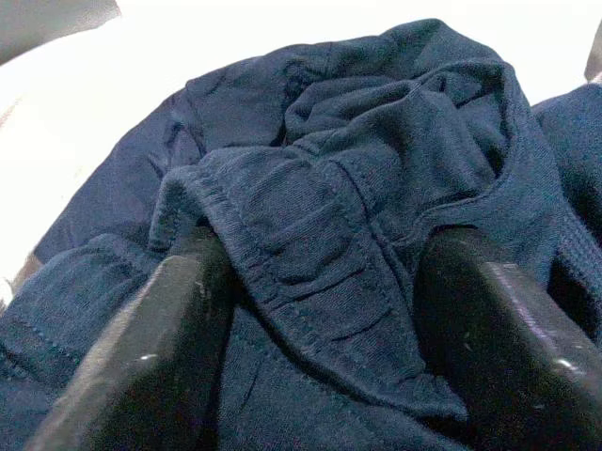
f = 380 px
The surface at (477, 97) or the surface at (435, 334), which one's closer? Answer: surface at (435, 334)
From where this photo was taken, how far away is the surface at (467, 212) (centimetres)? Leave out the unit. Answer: 9.1
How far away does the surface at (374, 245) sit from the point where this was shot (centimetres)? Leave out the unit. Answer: 9.5
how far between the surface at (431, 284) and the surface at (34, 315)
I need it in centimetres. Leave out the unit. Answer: 9.4
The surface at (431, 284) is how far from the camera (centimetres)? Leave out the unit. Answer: 8.8
